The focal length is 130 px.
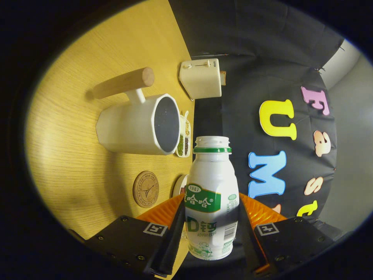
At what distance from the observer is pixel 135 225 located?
6.7 cm

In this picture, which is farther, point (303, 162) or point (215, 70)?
point (303, 162)

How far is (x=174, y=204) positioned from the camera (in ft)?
0.375

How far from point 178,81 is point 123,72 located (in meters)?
0.332

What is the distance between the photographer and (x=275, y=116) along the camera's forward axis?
0.659 meters

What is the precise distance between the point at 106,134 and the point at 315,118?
1.135 m

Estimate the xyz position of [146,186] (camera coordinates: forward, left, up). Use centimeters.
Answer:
(24.1, 8.6, -10.7)

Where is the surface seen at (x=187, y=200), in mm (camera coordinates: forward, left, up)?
(108, 2, -66)

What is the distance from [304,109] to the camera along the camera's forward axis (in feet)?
1.946

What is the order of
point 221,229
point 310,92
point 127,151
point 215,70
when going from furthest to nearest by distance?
1. point 310,92
2. point 215,70
3. point 127,151
4. point 221,229

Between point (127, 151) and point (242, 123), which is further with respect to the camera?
point (242, 123)

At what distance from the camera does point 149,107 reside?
119 mm

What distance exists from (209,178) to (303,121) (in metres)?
0.940

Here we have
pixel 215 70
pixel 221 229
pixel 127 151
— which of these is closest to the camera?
pixel 221 229

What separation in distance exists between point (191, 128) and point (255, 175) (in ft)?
1.663

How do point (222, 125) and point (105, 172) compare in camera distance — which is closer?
point (105, 172)

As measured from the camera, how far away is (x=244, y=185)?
69.6 cm

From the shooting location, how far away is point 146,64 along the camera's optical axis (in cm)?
24.8

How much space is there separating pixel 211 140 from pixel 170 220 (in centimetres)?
8.8

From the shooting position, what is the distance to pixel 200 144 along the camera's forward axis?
115mm

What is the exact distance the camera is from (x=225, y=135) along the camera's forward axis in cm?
74.2

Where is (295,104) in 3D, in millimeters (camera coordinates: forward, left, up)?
(614, -737, 302)

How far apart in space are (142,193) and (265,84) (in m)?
0.953
